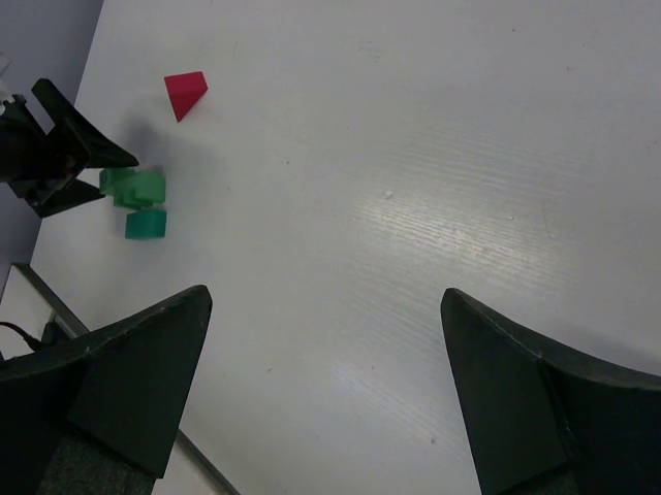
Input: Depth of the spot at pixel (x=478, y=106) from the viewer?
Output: 26.7 cm
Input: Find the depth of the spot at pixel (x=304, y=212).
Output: 34.0 cm
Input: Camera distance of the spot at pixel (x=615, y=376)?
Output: 6.9 cm
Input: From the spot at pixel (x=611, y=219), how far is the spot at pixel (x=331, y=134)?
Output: 20.9 cm
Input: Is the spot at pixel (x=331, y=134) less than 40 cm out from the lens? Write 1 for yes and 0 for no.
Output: 1
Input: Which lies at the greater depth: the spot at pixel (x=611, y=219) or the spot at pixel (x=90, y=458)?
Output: the spot at pixel (x=611, y=219)
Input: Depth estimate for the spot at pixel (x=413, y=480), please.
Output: 26.0 cm
